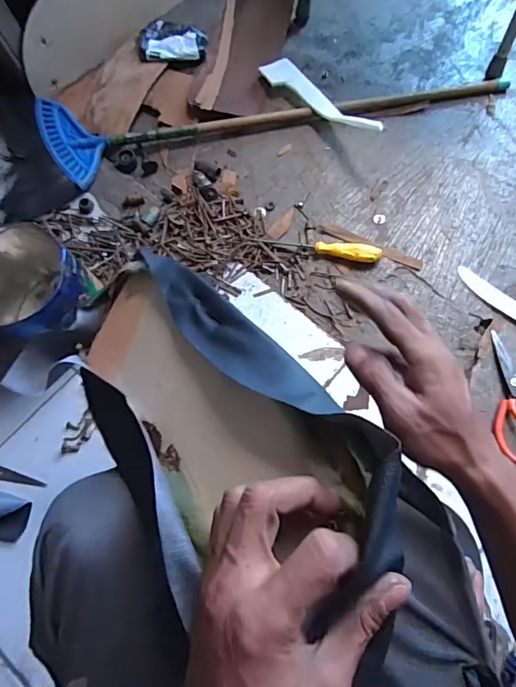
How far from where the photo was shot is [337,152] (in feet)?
2.752

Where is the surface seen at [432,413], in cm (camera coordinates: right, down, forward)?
(11.5, 4.6, 30.9)

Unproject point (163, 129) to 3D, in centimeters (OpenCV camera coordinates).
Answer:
(-16.8, -38.8, 86.4)

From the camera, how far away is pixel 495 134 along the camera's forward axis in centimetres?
81.7

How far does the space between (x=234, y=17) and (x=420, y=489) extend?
3.199 feet

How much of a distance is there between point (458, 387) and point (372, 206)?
561 mm

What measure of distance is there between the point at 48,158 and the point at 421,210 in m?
0.659

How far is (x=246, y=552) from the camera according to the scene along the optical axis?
0.802 feet

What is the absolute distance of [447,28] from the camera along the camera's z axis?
2.981 ft

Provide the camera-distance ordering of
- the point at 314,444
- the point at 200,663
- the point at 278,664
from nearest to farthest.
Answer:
the point at 278,664 < the point at 200,663 < the point at 314,444

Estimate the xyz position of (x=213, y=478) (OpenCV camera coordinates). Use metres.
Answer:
(-0.030, 0.092, 0.339)

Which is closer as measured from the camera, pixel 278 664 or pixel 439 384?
pixel 278 664

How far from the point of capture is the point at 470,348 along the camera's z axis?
2.347ft

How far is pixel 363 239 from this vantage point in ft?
2.590

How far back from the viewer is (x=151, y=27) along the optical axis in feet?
3.118

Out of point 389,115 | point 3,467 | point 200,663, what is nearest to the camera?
point 200,663

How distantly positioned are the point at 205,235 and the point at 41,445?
400mm

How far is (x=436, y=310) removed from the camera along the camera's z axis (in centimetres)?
73.8

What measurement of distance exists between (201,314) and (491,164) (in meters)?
0.688

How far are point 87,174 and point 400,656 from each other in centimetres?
82.5

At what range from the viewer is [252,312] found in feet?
2.481

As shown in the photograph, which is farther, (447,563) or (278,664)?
(447,563)

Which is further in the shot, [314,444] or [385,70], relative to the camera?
[385,70]
